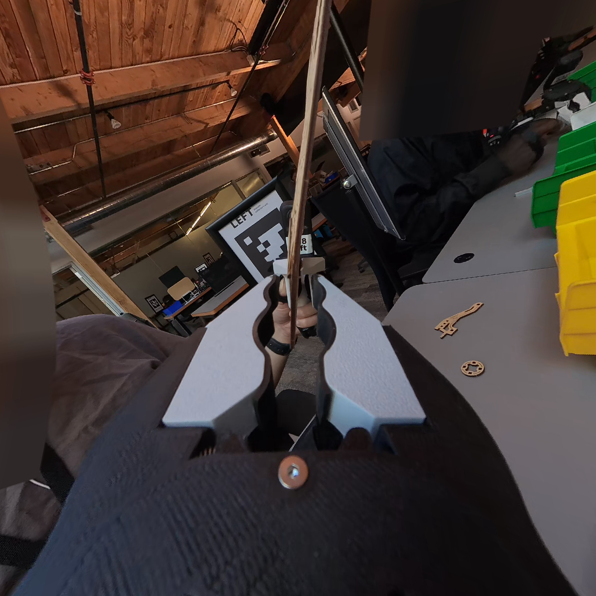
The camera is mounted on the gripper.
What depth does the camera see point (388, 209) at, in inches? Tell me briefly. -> Depth: 19.7 inches.
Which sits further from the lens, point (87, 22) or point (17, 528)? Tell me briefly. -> Probably point (87, 22).
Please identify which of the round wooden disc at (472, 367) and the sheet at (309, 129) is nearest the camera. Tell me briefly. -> the sheet
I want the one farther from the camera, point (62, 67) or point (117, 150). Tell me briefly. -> Point (117, 150), I'd say.
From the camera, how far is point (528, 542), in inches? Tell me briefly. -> Depth: 1.7 inches.
